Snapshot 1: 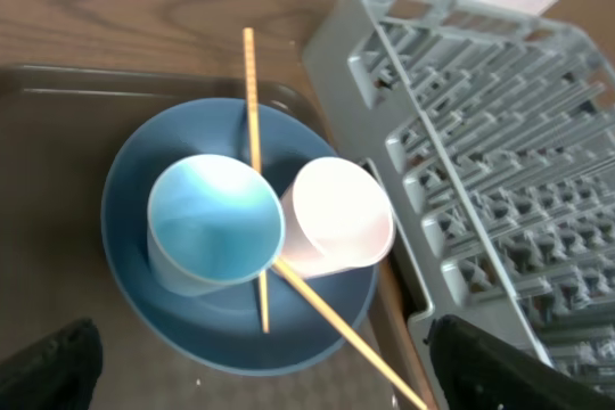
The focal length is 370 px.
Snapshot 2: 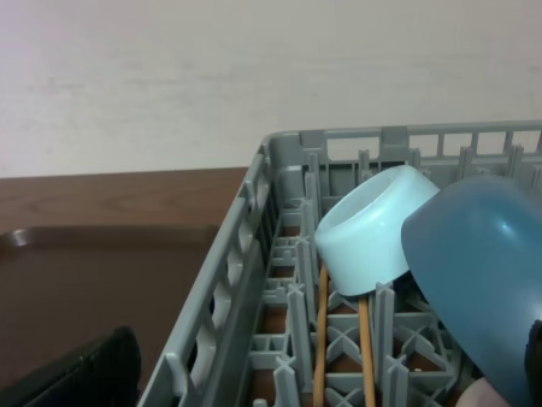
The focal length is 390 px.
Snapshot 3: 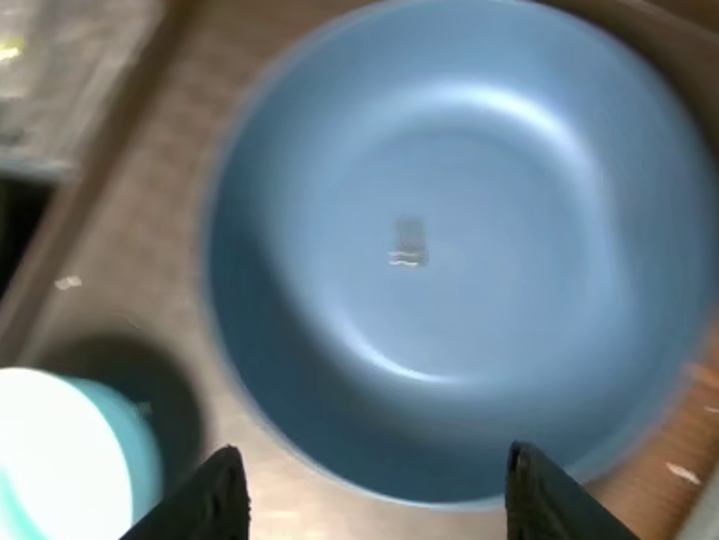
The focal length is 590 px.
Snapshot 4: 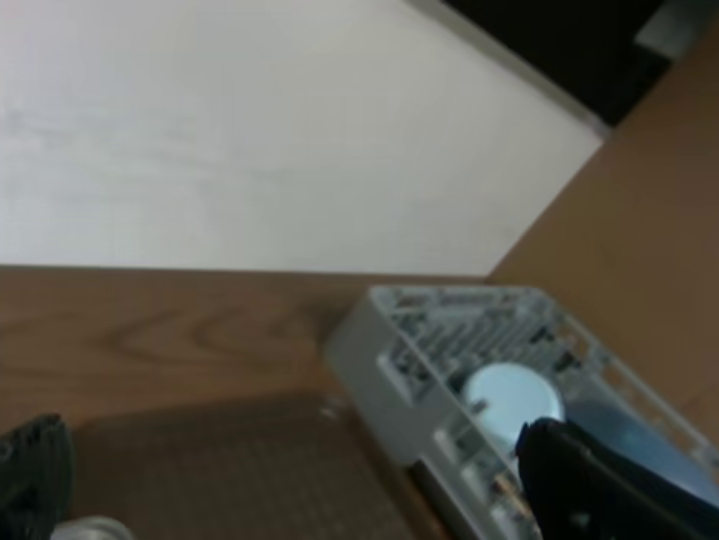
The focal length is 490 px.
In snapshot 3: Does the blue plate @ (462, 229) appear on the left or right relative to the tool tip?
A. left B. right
B

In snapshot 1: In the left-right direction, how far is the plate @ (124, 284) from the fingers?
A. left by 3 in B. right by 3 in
A

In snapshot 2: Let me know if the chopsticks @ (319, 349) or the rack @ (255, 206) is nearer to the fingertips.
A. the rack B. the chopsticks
B

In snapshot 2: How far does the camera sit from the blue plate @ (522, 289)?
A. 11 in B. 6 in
B

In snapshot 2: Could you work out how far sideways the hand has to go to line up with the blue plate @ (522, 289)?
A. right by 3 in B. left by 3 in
A

